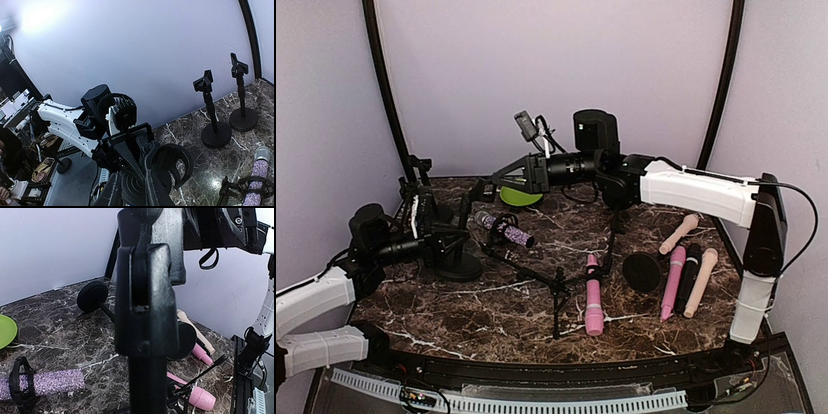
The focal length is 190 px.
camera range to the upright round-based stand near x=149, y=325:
6.4 centimeters
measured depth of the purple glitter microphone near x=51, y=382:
25.6 centimeters
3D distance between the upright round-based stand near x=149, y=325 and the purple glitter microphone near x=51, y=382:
25.9 centimeters
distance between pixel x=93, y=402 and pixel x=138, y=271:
33.0 centimeters
